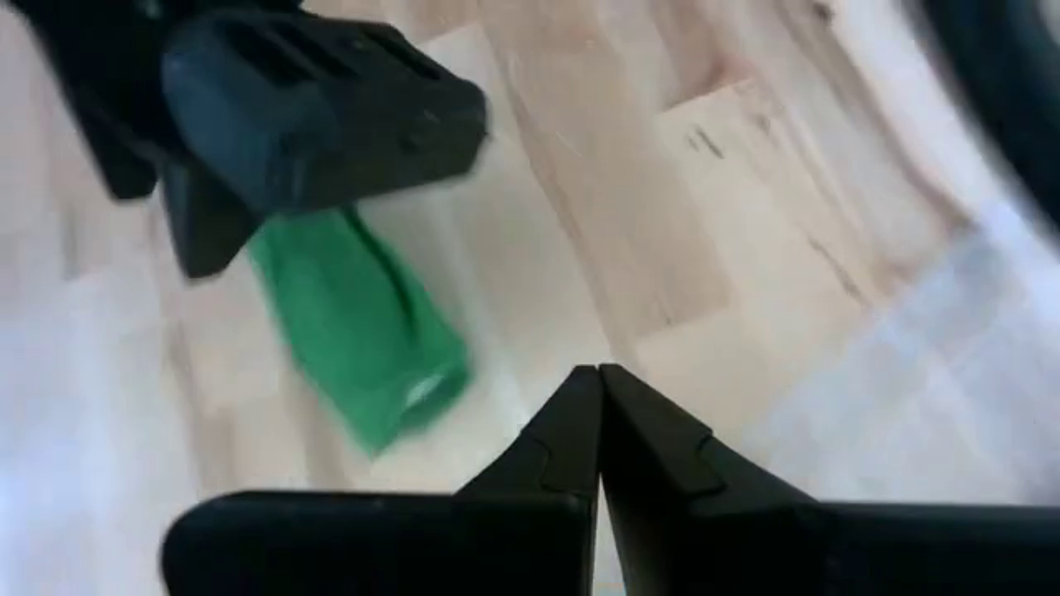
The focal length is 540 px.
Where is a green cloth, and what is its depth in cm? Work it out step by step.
Position in the image: (376, 348)
Endpoints: (296, 360), (411, 276)
Size in pixels = √((411 − 296)² + (360 − 276)²) = 142 px
True size ≈ 5.0 cm
Distance = focal length × true size ÷ size in pixels = 540 × 5.0 ÷ 142 = 19.0 cm
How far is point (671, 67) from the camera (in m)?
0.230
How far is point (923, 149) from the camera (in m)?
0.204
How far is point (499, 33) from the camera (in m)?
0.247
